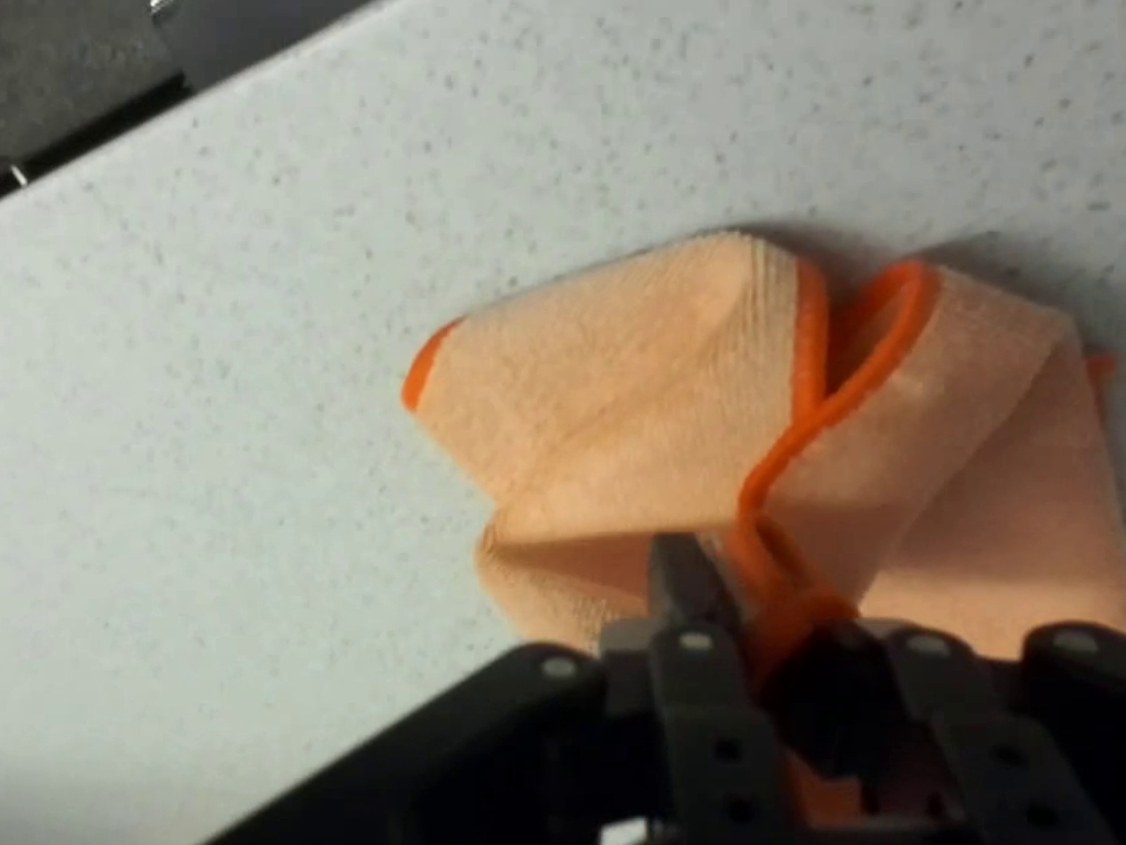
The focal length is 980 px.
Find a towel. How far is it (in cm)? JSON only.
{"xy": [651, 385], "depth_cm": 22.5}
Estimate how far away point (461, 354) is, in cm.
24.8
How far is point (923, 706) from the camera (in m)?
0.108
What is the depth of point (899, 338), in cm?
18.1
